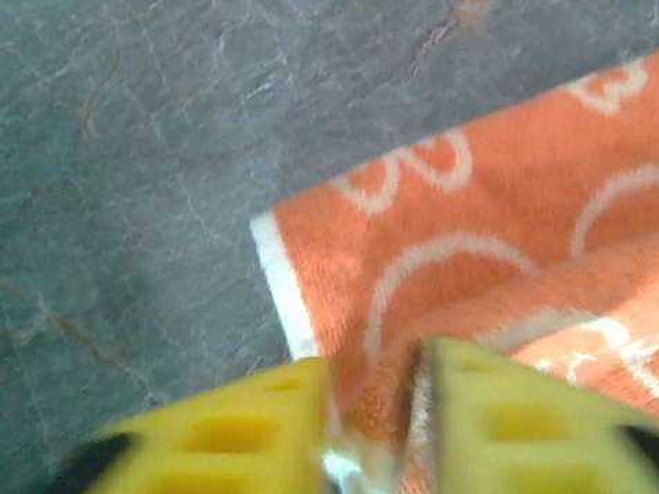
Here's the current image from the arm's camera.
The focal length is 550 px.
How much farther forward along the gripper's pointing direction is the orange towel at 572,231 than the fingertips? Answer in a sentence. Counting only the direction the gripper points, the orange towel at 572,231 is ahead of the jaw tips by 50mm.
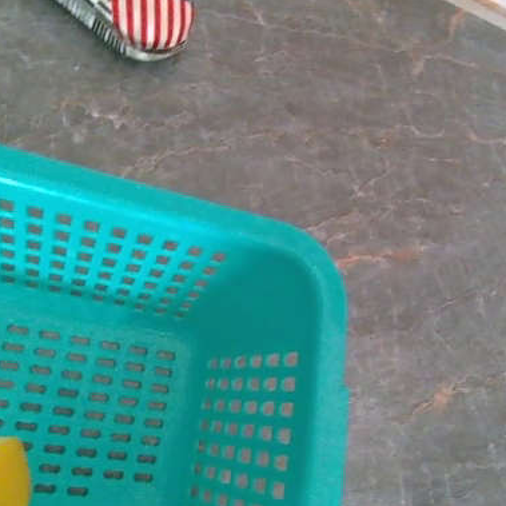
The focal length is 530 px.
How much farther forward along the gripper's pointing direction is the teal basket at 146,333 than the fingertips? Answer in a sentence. Counting only the direction the gripper points, the teal basket at 146,333 is ahead of the jaw tips by 168mm.
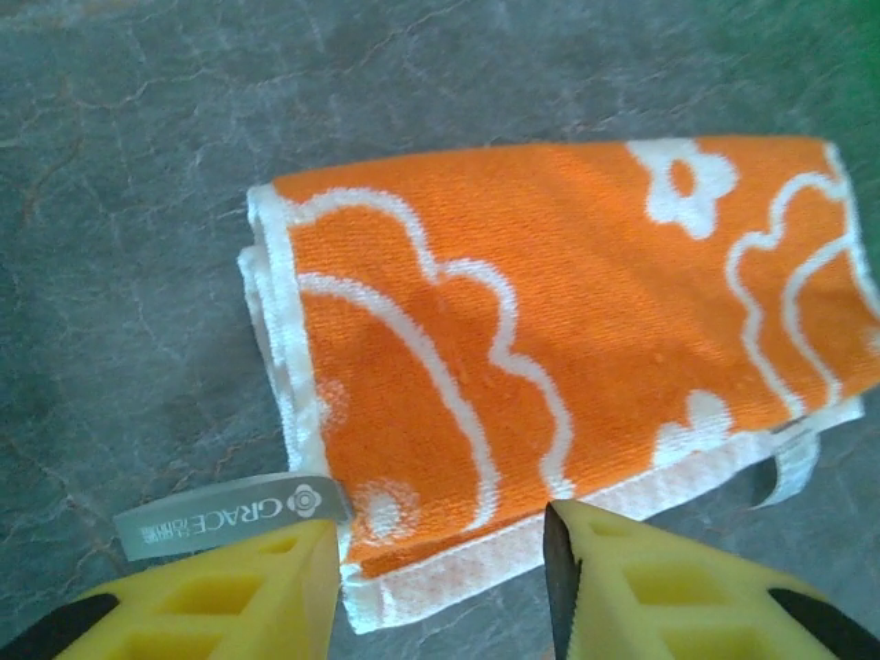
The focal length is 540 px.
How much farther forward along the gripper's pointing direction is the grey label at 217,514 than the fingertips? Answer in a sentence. Counting only the direction the gripper points, the grey label at 217,514 is ahead of the jaw tips by 31mm.
